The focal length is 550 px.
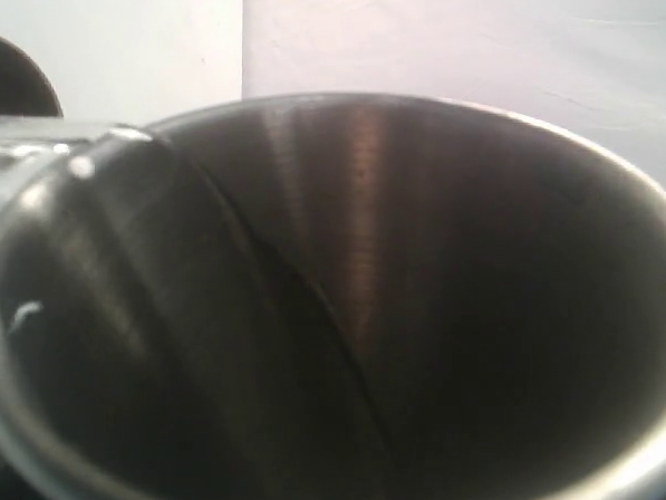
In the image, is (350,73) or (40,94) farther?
(350,73)

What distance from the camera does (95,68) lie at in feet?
1.509

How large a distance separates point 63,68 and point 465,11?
0.472m

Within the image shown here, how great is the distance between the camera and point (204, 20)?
2.347ft

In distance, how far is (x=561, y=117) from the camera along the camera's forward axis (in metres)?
0.559

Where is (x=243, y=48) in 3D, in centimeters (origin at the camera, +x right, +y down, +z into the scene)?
(-13.3, -30.0, 80.9)

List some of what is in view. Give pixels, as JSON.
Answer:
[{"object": "tapered stainless-steel tumbler", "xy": [358, 290]}]

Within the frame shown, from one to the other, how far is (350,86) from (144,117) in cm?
27.8

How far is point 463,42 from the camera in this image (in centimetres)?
64.9

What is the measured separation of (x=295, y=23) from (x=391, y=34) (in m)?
0.163

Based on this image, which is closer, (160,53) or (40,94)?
(40,94)

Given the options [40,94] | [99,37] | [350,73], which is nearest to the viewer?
[40,94]

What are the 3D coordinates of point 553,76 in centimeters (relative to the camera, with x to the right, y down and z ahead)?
(23.6, -18.5, 58.2)

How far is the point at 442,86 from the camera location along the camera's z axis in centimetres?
63.5

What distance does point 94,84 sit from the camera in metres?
0.453

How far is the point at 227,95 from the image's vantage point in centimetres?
73.1

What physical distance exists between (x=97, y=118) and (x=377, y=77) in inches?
14.05

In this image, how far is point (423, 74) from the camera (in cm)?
65.4
